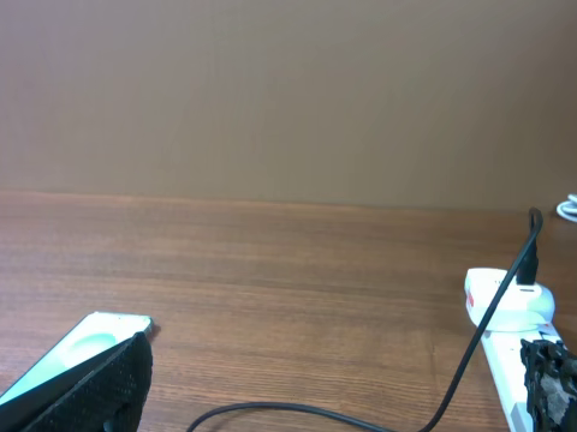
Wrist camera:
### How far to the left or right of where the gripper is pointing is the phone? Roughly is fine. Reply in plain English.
For the phone: 218 millimeters left.

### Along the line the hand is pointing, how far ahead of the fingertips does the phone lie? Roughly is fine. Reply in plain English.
207 millimeters or so.

